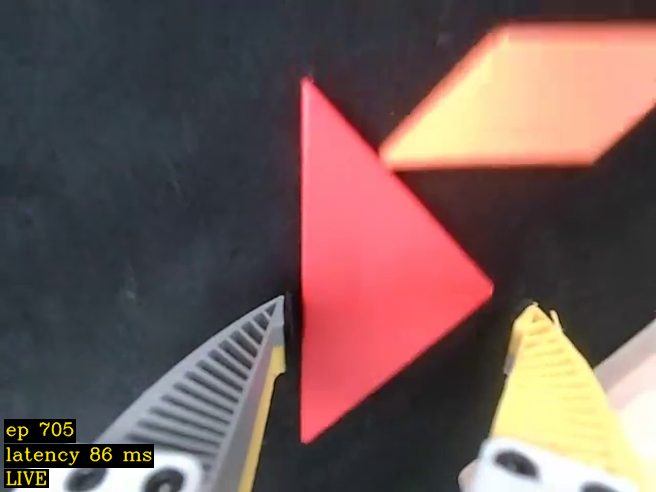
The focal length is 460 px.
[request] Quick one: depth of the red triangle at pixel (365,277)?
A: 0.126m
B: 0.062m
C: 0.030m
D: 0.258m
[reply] A: 0.126m
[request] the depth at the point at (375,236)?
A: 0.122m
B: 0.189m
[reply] A: 0.122m
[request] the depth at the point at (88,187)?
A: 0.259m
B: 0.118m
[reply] B: 0.118m
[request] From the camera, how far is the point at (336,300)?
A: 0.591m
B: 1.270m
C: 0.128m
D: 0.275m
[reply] C: 0.128m
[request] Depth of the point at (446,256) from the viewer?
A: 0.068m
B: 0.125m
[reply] B: 0.125m
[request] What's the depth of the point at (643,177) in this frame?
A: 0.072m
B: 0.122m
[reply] B: 0.122m
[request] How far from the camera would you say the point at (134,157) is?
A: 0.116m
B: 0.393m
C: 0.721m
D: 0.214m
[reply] A: 0.116m
